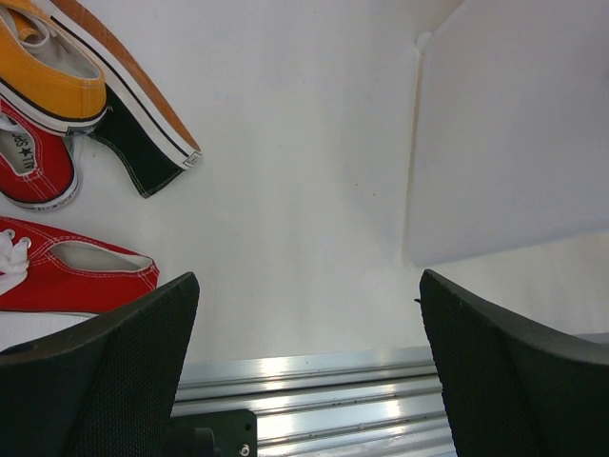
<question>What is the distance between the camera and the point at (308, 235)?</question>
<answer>Around 18.4 inches.</answer>
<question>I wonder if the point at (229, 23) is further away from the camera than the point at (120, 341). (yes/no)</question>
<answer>Yes.</answer>
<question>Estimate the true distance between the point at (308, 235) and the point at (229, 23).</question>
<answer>Around 12.0 inches.</answer>
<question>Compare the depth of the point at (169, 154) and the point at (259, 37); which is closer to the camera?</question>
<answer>The point at (169, 154).</answer>
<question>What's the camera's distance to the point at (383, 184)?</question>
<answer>Around 20.9 inches.</answer>
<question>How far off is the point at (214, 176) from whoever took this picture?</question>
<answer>Around 17.2 inches.</answer>
